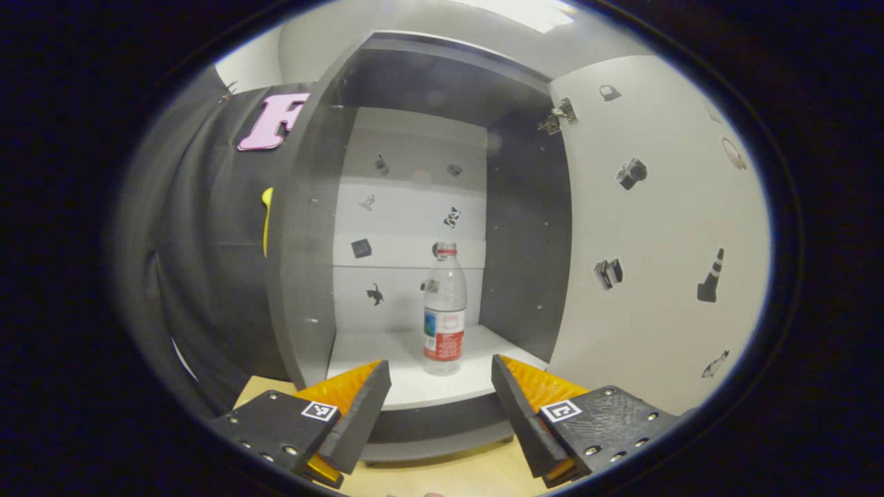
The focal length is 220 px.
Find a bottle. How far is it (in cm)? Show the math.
Location: (446, 281)
Endpoints: (424, 308), (465, 308)
Span in pixels = 465 - 424 = 41 px
Physical span ~ 6.1 cm
Distance = focal length * physical span / span in pixels = 220 * 6.1 / 41 = 32.7 cm
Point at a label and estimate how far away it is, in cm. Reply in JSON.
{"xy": [443, 323], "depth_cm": 30.9}
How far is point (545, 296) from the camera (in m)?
0.361
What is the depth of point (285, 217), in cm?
15.6
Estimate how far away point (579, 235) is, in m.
0.291
